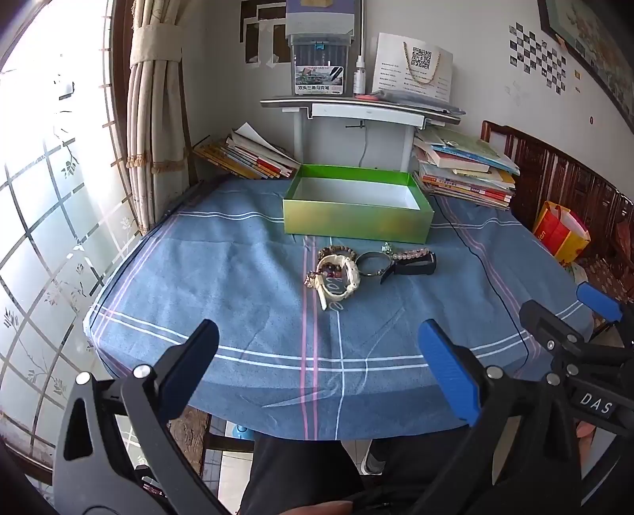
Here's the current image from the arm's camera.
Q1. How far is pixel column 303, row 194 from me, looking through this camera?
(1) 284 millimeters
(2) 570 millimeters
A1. (2)

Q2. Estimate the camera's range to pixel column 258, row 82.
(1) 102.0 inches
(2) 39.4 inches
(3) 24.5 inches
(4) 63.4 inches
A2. (3)

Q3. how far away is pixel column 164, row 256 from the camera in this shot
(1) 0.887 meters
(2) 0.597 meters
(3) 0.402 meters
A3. (3)

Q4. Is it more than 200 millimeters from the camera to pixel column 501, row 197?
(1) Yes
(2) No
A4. (1)

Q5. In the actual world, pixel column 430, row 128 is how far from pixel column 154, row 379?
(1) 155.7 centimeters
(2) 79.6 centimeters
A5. (2)

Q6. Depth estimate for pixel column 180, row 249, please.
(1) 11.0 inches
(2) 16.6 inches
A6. (2)

